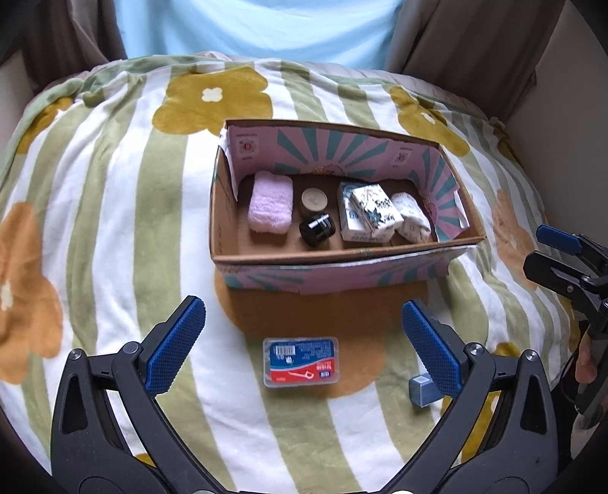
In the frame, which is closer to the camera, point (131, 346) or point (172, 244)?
point (131, 346)

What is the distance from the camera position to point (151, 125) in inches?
13.11

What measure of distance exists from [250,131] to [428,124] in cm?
50.0

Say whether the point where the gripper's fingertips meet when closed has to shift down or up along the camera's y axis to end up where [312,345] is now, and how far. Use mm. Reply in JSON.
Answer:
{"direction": "down", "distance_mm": 81}

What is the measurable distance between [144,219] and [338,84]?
53.7 cm

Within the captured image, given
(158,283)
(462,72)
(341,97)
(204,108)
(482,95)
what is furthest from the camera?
(482,95)

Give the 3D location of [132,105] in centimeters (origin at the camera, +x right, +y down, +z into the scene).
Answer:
(-38.4, -28.3, 35.9)

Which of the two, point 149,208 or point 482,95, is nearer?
point 149,208

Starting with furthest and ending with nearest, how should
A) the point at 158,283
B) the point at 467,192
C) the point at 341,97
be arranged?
the point at 341,97 > the point at 467,192 > the point at 158,283

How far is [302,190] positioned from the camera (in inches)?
13.15

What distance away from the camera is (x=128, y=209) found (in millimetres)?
259

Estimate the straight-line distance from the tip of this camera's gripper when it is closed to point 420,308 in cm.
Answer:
6.4

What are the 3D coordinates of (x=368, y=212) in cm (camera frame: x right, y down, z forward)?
(7.6, -2.4, 27.2)

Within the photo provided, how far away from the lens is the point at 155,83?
40.2 cm

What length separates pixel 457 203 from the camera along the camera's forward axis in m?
0.281

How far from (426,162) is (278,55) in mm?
771

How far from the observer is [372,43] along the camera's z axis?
2.327ft

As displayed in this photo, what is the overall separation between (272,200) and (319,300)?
5.24 inches

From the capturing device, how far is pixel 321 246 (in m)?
0.302

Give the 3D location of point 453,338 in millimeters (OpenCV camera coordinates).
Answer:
(58, 41, 71)

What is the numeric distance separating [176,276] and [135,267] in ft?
0.208

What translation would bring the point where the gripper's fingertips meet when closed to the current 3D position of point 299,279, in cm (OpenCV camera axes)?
(-0.5, 1.3, 10.5)

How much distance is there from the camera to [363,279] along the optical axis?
0.874 ft

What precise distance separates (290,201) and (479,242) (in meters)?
0.252

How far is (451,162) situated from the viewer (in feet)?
0.953

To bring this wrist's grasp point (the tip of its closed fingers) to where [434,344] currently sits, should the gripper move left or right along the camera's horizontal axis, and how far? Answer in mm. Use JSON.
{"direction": "right", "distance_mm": 51}
